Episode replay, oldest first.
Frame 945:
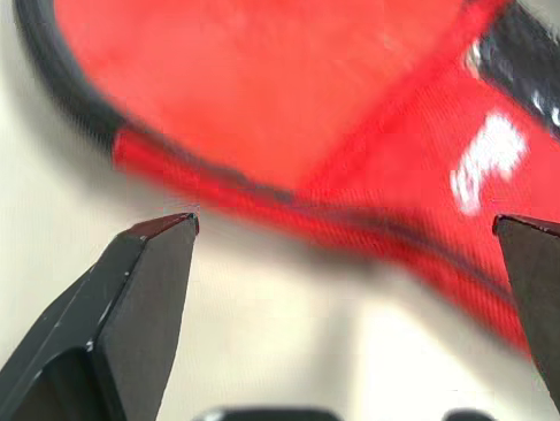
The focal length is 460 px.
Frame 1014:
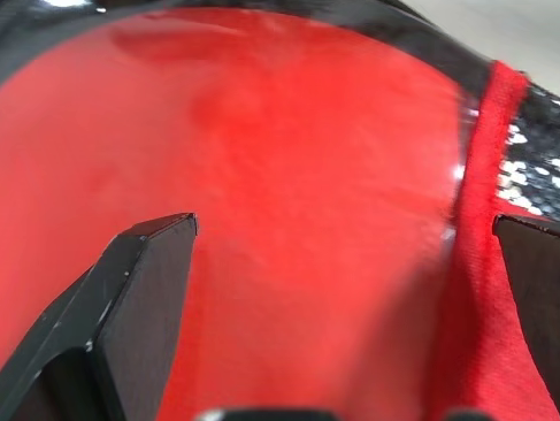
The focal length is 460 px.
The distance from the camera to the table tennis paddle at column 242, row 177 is 128 mm.
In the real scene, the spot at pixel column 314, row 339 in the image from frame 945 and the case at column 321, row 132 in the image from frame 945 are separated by 65 mm, point to point.
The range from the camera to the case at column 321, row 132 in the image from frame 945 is 148 mm.
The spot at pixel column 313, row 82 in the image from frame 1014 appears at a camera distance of 136 mm.
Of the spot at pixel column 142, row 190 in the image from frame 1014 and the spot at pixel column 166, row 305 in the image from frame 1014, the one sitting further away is the spot at pixel column 142, row 190 in the image from frame 1014.
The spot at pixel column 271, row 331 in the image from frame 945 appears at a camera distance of 133 mm.
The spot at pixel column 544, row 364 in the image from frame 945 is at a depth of 81 mm.
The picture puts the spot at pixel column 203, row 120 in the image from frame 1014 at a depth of 134 mm.
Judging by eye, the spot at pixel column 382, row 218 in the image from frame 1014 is 122 mm from the camera.
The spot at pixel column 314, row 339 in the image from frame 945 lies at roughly 134 mm from the camera.
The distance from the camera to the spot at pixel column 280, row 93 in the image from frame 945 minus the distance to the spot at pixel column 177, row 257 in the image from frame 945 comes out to 60 mm.
